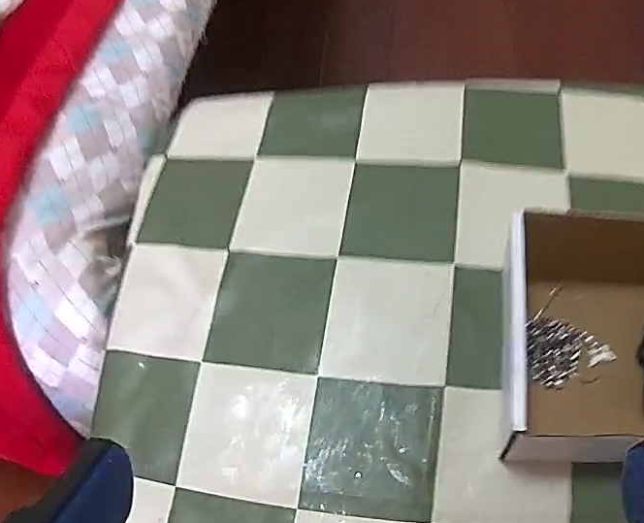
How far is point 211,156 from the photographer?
17.43 inches

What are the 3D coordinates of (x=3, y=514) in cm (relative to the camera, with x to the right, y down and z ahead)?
(-50.5, 38.8, 77.2)

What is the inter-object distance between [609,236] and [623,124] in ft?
0.48

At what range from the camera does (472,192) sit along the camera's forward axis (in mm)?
389

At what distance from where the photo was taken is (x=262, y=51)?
1148mm

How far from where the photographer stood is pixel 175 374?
1.187ft

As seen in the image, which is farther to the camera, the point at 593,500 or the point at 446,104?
the point at 446,104

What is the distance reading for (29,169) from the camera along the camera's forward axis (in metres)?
0.43

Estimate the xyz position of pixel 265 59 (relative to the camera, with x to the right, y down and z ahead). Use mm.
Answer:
(-117, -401, 1137)

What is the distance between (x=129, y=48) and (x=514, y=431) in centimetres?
47.6

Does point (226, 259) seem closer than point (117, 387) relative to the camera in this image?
No

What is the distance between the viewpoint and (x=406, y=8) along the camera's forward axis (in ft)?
3.79

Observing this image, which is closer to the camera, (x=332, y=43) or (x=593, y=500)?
(x=593, y=500)

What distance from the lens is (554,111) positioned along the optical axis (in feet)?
1.35

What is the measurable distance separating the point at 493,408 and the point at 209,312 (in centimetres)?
18.6

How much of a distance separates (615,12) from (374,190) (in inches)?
39.76

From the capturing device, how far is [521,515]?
28.6 centimetres

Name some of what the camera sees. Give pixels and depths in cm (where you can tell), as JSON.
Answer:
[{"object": "green-and-cream checkered table", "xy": [332, 348], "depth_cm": 35.3}, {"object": "silver chain", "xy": [554, 351]}]
